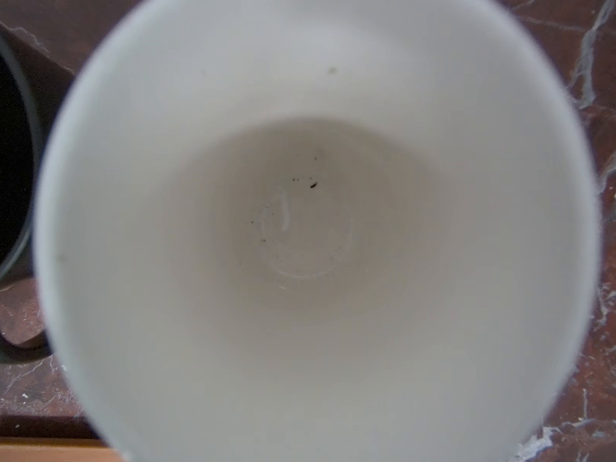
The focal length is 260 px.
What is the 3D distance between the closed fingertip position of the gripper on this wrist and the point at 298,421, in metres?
0.040

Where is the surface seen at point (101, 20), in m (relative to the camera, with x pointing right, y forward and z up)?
(-0.140, 0.170, 0.134)

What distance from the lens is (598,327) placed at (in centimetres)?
18.3

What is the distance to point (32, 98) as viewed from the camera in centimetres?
6.8

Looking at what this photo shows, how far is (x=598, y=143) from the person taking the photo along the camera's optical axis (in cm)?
17.5

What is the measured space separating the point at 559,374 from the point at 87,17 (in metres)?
0.277

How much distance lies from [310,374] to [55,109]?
105 mm

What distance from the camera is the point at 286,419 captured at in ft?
0.186

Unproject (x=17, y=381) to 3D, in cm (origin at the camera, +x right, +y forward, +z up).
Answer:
(-22.8, 19.0, -11.1)

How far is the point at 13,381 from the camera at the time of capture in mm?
190

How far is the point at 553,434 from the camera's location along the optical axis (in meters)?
0.189

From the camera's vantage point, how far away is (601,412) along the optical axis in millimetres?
188

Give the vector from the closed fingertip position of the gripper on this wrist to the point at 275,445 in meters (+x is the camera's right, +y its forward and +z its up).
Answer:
(0.000, -0.043, 0.011)

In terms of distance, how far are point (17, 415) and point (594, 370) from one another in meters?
0.425

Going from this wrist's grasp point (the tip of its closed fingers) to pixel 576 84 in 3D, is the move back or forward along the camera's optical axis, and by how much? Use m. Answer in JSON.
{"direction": "forward", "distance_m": 0.079}

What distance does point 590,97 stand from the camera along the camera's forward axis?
0.173m

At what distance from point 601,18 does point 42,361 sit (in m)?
0.438

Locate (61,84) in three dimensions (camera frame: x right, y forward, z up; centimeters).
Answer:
(-8.3, 8.3, 4.6)

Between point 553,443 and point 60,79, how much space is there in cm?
33.1

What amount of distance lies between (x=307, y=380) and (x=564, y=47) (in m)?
0.236

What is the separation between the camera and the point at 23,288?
0.604 feet

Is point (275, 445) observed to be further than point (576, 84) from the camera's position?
No

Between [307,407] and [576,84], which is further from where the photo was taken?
[576,84]
